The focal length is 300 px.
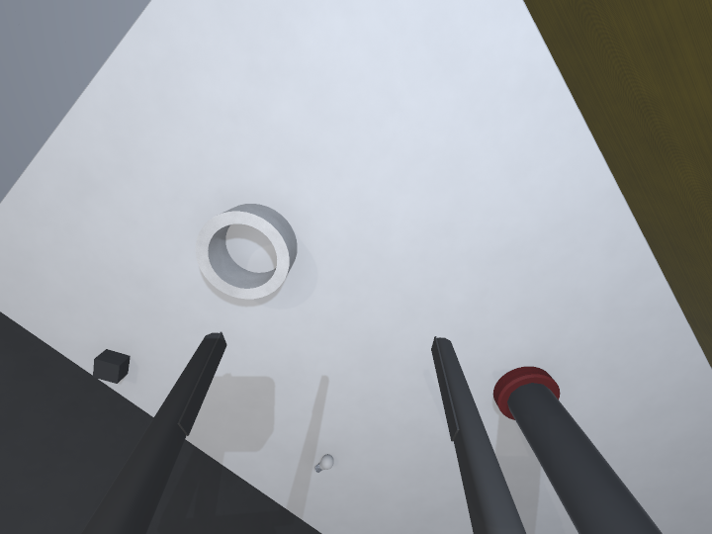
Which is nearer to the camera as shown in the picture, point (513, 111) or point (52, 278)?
point (513, 111)

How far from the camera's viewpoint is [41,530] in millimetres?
433

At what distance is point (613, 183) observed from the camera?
348 mm

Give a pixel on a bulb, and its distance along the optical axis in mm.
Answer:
[324,463], 494 mm

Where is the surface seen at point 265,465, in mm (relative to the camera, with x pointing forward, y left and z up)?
(523, 158, -346)

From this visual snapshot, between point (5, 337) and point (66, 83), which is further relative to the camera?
point (66, 83)

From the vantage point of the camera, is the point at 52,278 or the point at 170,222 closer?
the point at 170,222

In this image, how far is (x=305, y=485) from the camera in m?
0.54

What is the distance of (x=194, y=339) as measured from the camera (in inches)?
16.86

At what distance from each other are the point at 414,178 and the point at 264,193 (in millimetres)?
177

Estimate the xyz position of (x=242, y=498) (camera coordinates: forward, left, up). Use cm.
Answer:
(68.5, 25.9, -53.0)

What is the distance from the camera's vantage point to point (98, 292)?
40.1cm

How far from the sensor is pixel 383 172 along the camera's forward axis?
0.34 metres

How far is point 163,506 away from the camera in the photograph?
0.56 metres

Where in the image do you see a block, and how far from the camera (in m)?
(111, 366), 0.419 m

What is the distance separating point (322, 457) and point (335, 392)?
0.442ft

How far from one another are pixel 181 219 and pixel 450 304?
1.180 ft

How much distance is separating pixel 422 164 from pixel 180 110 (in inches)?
10.64

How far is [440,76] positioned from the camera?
0.31 metres
